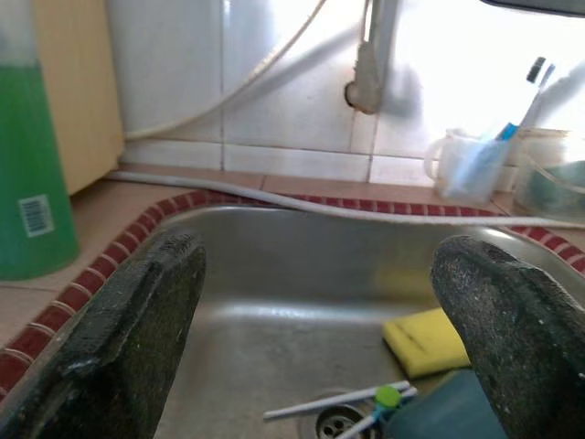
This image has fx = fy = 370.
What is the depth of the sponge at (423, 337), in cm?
41.2
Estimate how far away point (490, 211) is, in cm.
41.9
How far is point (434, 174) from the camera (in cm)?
46.1
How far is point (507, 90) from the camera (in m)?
0.436
